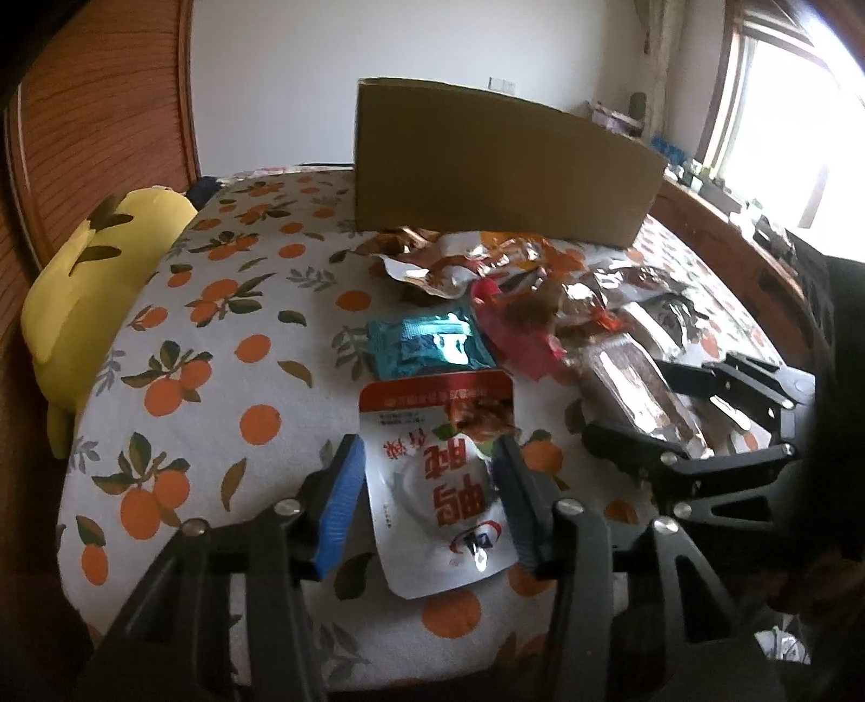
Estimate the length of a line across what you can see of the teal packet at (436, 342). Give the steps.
Physical size ≈ 5.7 cm
Edges: (369, 350), (480, 337)
Size in pixels = √((480 - 369)² + (350 - 337)²) = 112 px
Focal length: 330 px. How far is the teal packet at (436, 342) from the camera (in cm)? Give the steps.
Depth = focal length × physical size / size in pixels = 330 × 5.7 / 112 = 16.8 cm
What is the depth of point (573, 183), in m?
0.25
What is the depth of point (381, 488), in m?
0.12
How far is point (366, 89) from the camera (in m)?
0.16
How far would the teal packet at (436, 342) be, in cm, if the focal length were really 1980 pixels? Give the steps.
Depth = focal length × physical size / size in pixels = 1980 × 5.7 / 112 = 100.8 cm
